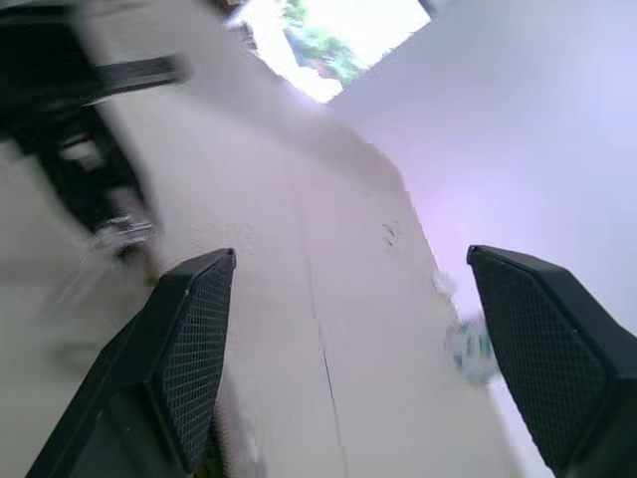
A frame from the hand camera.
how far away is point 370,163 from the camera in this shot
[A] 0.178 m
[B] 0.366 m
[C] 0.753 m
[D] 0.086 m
C
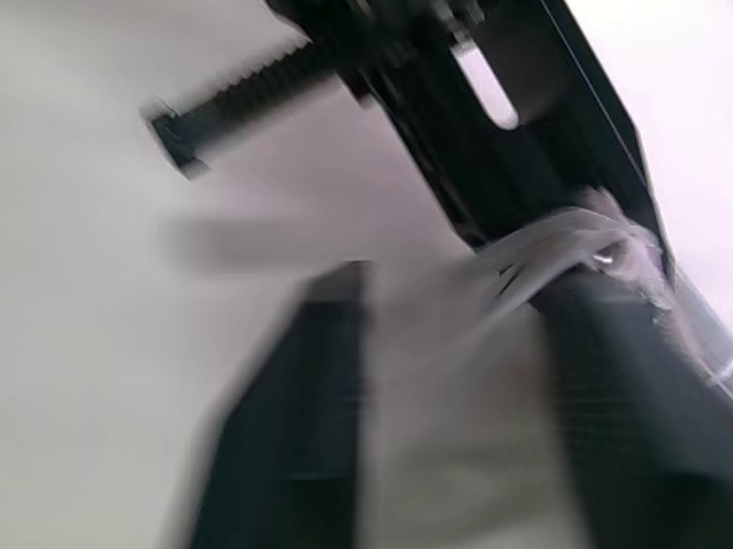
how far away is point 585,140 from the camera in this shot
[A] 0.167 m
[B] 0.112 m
B
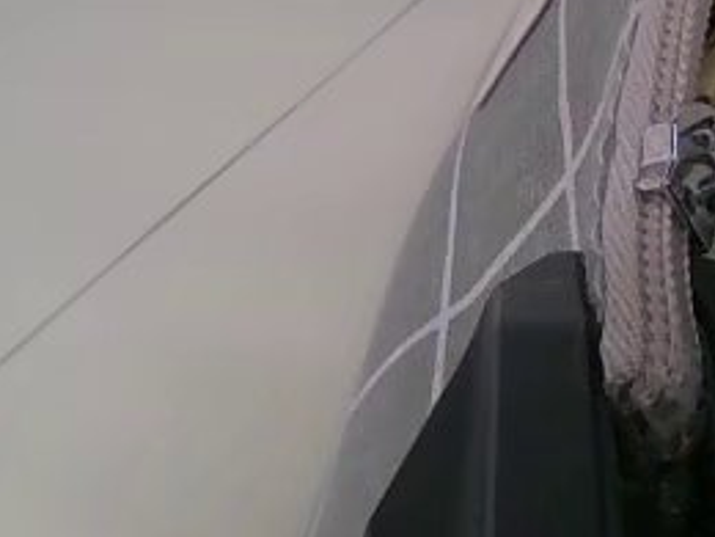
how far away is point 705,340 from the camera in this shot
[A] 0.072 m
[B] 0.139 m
A
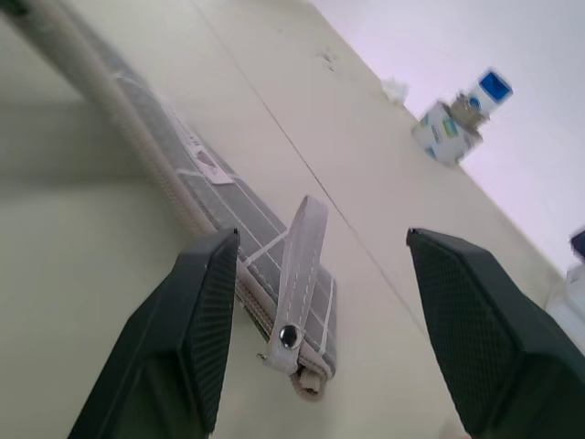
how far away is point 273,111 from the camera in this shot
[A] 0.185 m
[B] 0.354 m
B
